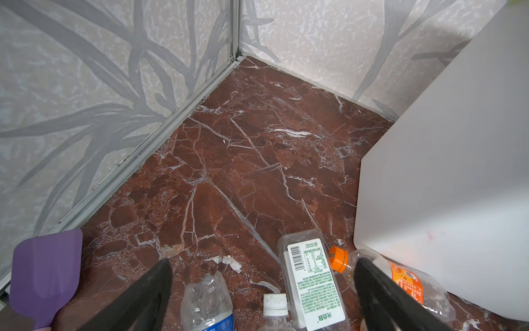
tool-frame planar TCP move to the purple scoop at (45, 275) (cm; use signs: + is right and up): [-26.8, -12.9]
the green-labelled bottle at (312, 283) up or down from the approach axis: down
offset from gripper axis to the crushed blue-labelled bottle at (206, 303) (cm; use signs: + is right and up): [-6.4, -14.1]
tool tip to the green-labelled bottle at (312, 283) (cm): 19.3
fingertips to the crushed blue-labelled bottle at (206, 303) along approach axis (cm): 6.3
